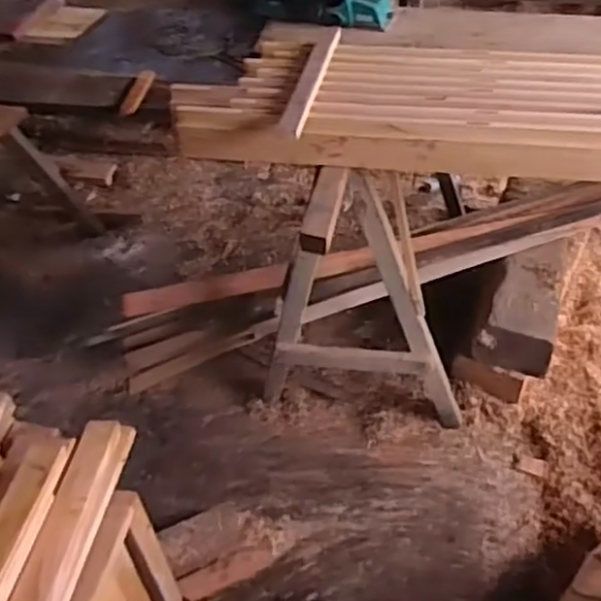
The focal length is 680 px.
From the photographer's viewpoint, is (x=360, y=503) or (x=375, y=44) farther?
(x=360, y=503)

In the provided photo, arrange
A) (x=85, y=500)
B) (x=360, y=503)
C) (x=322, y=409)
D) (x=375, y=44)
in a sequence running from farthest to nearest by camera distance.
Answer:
1. (x=322, y=409)
2. (x=360, y=503)
3. (x=375, y=44)
4. (x=85, y=500)

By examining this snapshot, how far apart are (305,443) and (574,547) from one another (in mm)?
689

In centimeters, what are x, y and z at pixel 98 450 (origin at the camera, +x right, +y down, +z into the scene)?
(-33.0, 24.6, 120.6)

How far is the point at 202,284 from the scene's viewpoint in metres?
1.93

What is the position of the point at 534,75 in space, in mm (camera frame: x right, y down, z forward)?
(465, -449, 1275)

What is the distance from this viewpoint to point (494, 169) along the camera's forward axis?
122.4 cm

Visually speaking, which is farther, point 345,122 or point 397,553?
point 397,553

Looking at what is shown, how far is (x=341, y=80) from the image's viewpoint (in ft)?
4.42

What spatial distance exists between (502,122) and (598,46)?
576 mm

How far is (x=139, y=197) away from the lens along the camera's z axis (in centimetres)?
255.9

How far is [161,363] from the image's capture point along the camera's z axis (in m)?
1.95

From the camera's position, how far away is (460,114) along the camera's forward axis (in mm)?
1194

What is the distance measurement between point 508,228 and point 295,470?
0.84 meters

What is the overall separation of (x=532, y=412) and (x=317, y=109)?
101.8 centimetres

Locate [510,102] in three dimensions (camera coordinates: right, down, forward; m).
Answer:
(0.394, -0.374, 1.215)

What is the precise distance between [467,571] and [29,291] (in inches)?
60.79

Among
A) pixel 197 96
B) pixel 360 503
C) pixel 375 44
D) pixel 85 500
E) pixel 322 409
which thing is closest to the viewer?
pixel 85 500

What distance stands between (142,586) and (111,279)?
3.805 ft

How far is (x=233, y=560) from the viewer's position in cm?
156.4

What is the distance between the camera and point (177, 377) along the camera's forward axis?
6.437 ft

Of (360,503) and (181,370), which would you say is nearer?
(360,503)

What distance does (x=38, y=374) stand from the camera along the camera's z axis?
1.98m
